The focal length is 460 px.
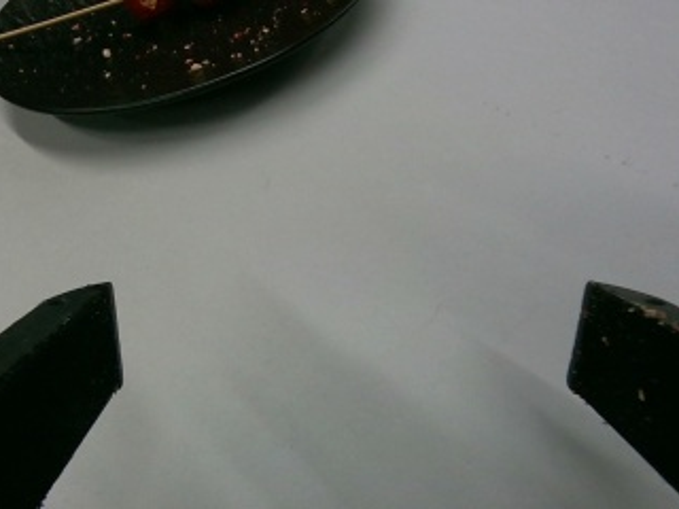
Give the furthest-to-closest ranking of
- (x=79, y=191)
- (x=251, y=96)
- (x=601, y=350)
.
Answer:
(x=251, y=96) > (x=79, y=191) > (x=601, y=350)

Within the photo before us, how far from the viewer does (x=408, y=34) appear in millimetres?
212

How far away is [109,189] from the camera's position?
6.96 inches

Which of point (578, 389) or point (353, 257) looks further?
point (353, 257)

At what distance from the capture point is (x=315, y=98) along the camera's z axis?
0.19 meters

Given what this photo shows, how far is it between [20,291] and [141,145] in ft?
0.25

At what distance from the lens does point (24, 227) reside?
0.17 metres

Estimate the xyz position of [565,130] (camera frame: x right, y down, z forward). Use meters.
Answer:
(0.077, -0.043, 0.164)

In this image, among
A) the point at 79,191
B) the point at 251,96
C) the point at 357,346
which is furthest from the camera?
the point at 251,96

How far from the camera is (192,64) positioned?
7.85 inches

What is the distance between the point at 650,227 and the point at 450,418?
81mm

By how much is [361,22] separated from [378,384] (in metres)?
0.18

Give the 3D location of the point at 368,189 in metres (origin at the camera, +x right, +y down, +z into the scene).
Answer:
(0.009, -0.022, 0.160)

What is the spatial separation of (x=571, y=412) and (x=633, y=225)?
61 mm

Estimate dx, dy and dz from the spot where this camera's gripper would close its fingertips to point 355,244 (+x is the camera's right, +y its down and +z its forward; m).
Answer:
(0.006, -0.009, 0.034)

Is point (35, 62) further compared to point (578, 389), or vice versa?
point (35, 62)

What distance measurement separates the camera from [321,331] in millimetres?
130

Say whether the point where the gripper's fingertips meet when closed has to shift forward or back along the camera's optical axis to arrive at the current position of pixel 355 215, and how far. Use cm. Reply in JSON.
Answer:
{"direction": "forward", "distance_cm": 4.1}

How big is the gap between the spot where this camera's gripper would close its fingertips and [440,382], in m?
0.04

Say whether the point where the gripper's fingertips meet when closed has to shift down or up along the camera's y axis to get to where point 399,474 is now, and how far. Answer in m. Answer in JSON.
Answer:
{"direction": "down", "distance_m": 0.044}

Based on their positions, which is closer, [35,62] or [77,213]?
[77,213]

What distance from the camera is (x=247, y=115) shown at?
0.632 ft

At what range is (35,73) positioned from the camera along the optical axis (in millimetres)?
205

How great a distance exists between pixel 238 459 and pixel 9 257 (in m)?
0.12

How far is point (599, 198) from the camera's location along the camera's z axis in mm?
146

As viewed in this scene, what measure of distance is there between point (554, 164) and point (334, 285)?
0.08 meters

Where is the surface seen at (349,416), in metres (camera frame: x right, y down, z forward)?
(0.002, 0.041, 0.116)
